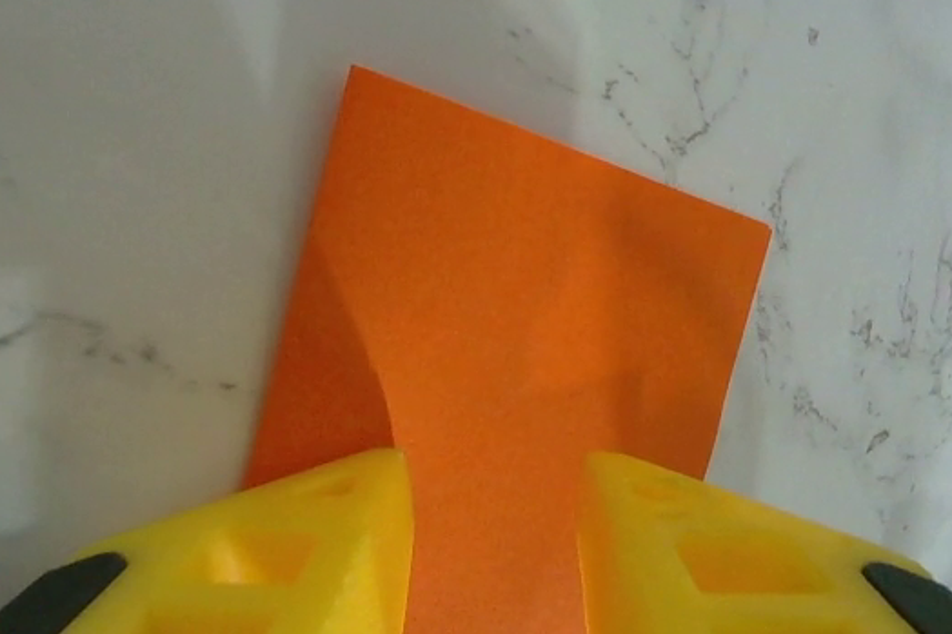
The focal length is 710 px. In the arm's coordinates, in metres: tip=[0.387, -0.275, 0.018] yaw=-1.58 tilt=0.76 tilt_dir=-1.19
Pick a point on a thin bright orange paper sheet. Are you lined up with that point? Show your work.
Thin bright orange paper sheet: pixel (515, 307)
Going straight down, the gripper lands at: (463, 469)
Error right in the picture: about 0.009 m
Error up in the picture: about 0.022 m
Picture right, in the arm's axes = (cos(yaw), sin(yaw)) = (cos(-1.58), sin(-1.58)) = (-0.009, -1.000)
Picture up, in the arm's axes = (-sin(yaw), cos(yaw)) = (1.000, -0.009)
Move = error right * picture right + error up * picture up = 0.009 * (-0.009, -1.000) + 0.022 * (1.000, -0.009) = (0.022, -0.009) m
Goal = tip + move = (0.387, -0.275) + (0.022, -0.009) = (0.409, -0.284) m
Distance to move = sqrt(0.022^2 + (-0.009)^2) = 0.024 m
Lined up (within 0.02 m)? 0.024 >= 0.02, so no
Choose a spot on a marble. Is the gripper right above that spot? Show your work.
Marble: pixel (809, 29)
Going straight down, the gripper lands at: (463, 469)
Error right in the picture: about 0.083 m
Error up in the picture: about 0.063 m
Picture right, in the arm's axes = (cos(yaw), sin(yaw)) = (cos(-1.58), sin(-1.58)) = (-0.009, -1.000)
Picture up, in the arm's axes = (-sin(yaw), cos(yaw)) = (1.000, -0.009)
Move = error right * picture right + error up * picture up = 0.083 * (-0.009, -1.000) + 0.063 * (1.000, -0.009) = (0.062, -0.084) m
Goal = tip + move = (0.387, -0.275) + (0.062, -0.084) = (0.449, -0.359) m
Distance to move = sqrt(0.062^2 + (-0.084)^2) = 0.104 m
Lined up (within 0.02 m)? 0.104 >= 0.02, so no
